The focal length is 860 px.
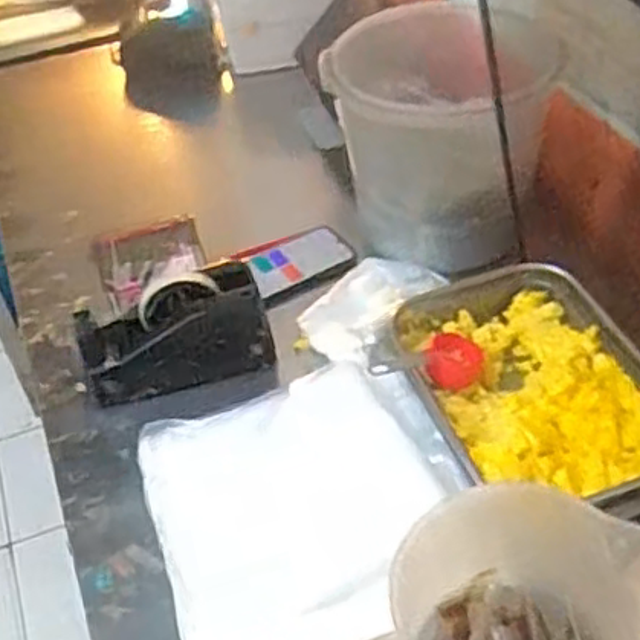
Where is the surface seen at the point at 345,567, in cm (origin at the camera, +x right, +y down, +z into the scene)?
(2.2, 21.0, 72.9)

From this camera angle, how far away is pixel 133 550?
77.0 cm

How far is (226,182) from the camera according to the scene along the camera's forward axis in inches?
60.74

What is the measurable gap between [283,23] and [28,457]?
1074 mm

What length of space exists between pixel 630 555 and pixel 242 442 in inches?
15.43

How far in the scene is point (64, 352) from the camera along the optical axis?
3.081 feet

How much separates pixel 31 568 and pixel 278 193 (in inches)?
34.49

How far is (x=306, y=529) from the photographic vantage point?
760mm

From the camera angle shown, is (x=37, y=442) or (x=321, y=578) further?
(x=37, y=442)

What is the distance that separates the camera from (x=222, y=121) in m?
1.417

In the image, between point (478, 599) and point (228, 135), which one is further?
point (228, 135)

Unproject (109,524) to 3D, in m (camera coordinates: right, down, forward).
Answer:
(-0.193, 0.187, 0.794)

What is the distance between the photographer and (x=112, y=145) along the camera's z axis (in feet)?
4.786

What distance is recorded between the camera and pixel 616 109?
881 millimetres

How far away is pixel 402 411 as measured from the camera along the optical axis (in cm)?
80.3

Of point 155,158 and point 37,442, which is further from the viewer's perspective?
point 37,442

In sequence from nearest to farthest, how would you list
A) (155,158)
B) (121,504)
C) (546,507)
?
1. (546,507)
2. (121,504)
3. (155,158)

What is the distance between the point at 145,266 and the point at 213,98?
1.564ft

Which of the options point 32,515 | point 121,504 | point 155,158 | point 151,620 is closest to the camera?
point 151,620

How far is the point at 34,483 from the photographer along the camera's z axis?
1.793m

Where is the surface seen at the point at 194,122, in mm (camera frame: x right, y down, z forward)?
(-204, -321, 1423)

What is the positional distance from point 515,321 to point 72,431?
46.2 cm

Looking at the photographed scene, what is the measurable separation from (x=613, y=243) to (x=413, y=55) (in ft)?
1.005
